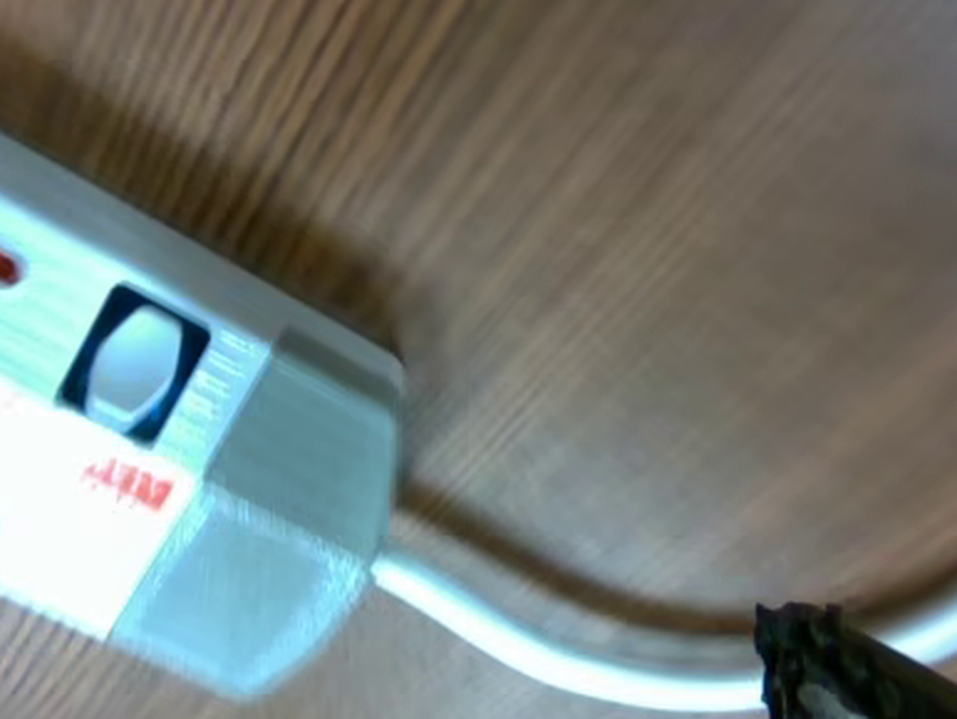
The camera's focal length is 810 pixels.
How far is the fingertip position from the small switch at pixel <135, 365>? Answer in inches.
Approx. 2.0in.
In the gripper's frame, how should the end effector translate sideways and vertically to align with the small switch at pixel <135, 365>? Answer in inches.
Left 1.4in / up 0.8in.
